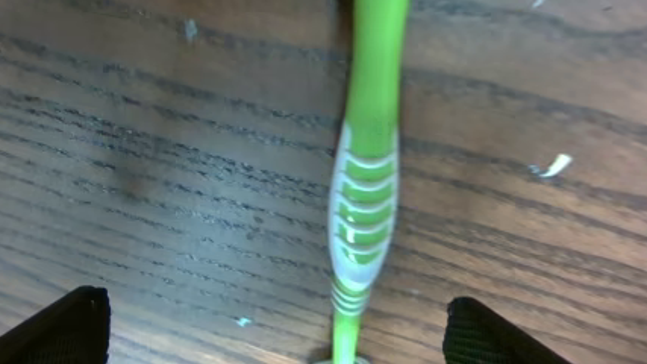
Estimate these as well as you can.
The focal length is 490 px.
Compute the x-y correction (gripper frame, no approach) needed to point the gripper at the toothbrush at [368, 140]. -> Right: 19mm and up: 30mm
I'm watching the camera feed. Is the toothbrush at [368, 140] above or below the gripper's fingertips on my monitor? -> Above
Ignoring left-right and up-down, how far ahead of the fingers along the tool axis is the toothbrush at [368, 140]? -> 16mm
